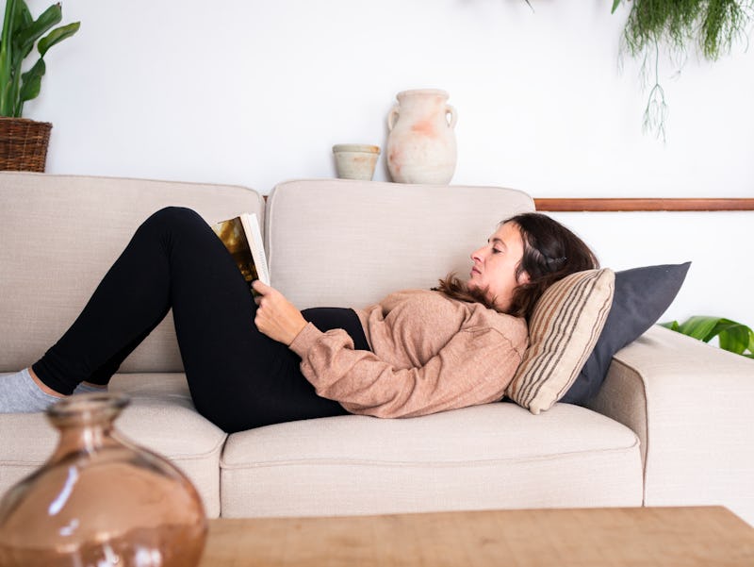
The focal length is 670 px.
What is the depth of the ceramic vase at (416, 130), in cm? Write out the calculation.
Endpoints: (420, 89), (420, 184)
Real size ≈ 29.0 cm
Size in pixels = 184 − 89 = 95 px
Distance = focal length × real size / size in pixels = 670 × 29.0 / 95 = 204.5 cm
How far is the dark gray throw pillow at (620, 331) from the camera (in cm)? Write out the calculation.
Endpoints: (690, 262), (560, 401)
Real size ≈ 40.6 cm
Size in pixels = √((690 − 560)² + (401 − 262)²) = 190 px
Distance = focal length × real size / size in pixels = 670 × 40.6 / 190 = 143.2 cm
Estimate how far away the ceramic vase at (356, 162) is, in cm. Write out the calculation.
Endpoints: (332, 152), (380, 152)
Real size ≈ 14.9 cm
Size in pixels = 380 − 332 = 48 px
Distance = focal length × real size / size in pixels = 670 × 14.9 / 48 = 208.0 cm
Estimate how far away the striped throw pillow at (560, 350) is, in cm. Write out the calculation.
Endpoints: (602, 268), (534, 414)
Real size ≈ 30.4 cm
Size in pixels = √((602 − 534)² + (414 − 268)²) = 161 px
Distance = focal length × real size / size in pixels = 670 × 30.4 / 161 = 126.5 cm
